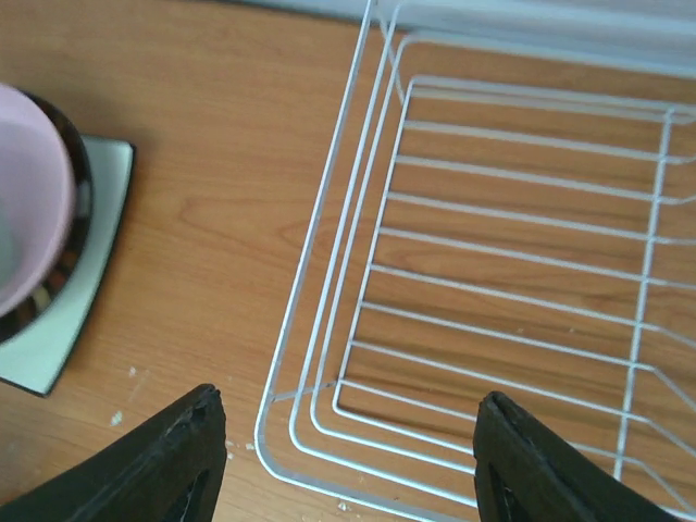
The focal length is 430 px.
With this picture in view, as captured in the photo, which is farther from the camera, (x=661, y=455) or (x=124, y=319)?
(x=124, y=319)

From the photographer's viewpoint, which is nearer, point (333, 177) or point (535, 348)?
point (535, 348)

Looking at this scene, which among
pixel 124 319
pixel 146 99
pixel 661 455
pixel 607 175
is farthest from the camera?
pixel 146 99

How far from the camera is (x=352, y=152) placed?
0.355 metres

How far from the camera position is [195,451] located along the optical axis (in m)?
0.079

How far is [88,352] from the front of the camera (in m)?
0.353

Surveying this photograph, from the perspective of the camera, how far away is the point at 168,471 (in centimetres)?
6.8

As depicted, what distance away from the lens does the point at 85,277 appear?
0.345 meters

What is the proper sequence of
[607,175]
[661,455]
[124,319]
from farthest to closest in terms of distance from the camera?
[124,319] → [607,175] → [661,455]

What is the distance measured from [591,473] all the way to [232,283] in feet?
1.034

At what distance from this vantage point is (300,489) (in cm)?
31.1

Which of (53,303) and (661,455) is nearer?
(661,455)

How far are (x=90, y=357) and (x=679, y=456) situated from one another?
44.5cm

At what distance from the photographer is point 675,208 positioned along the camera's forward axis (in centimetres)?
31.2

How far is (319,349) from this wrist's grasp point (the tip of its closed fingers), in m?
0.237

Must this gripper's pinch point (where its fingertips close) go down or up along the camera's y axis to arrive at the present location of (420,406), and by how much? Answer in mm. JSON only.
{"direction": "down", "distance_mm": 75}

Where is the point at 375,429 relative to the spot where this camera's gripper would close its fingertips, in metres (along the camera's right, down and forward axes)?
(0.019, 0.092, 0.216)

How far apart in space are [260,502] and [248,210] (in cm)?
22.7

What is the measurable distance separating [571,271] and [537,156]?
94 millimetres

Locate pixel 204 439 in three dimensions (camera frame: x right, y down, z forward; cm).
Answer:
(-2.8, 3.6, 8.3)

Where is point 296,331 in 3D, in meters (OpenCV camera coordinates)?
(-0.040, 0.056, 0.333)

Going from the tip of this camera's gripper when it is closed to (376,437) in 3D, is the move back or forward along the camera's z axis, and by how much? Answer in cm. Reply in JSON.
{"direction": "forward", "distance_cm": 21.5}

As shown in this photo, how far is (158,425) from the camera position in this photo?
7.1cm

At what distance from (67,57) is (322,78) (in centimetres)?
25.9

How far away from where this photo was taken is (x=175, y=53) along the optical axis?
1.301 ft

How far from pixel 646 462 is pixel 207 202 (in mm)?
380

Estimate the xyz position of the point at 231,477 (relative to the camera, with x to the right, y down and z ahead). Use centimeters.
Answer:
(-8.8, 16.6, 32.0)
